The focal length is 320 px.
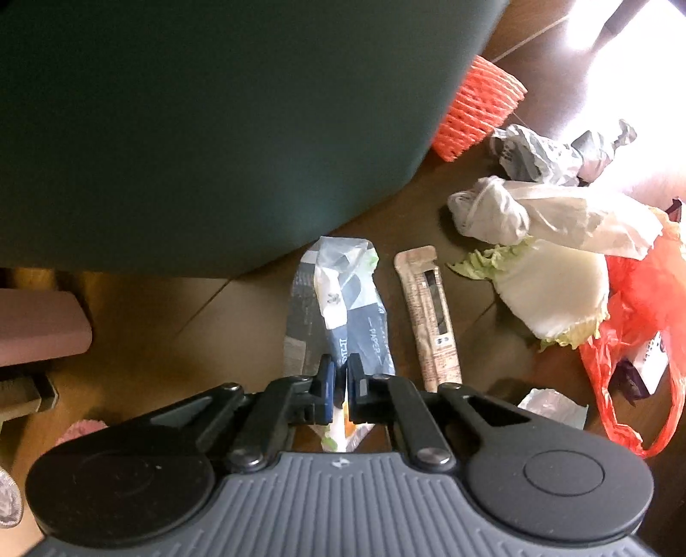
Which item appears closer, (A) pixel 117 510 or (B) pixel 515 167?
(A) pixel 117 510

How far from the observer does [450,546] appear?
0.115ft

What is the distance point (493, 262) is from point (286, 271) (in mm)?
152

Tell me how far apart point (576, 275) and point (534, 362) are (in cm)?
7.7

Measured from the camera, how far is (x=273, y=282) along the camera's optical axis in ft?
0.752

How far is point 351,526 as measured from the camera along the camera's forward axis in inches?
1.62

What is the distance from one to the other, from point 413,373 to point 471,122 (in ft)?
0.618

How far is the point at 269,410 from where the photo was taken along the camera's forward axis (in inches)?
3.03

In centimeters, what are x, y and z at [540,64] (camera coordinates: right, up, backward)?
(20.8, 23.4, -22.4)

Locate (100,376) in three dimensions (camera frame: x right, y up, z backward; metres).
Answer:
(-0.238, -0.089, -0.237)

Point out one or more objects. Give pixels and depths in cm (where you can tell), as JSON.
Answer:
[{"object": "long brown wrapper", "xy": [428, 317], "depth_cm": 20.4}, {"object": "grey wrapper", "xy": [540, 150], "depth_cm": 18.7}, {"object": "white bag", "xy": [549, 214], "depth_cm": 18.0}, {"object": "red plastic bag", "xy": [643, 325]}, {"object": "dark green bin", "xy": [214, 120]}]

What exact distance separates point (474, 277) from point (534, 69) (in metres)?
0.235

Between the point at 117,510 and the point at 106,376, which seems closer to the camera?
the point at 117,510

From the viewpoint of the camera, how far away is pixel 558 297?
0.622 feet

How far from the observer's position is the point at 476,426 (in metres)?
0.068

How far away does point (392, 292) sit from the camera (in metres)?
0.219

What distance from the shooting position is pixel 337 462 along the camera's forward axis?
58mm
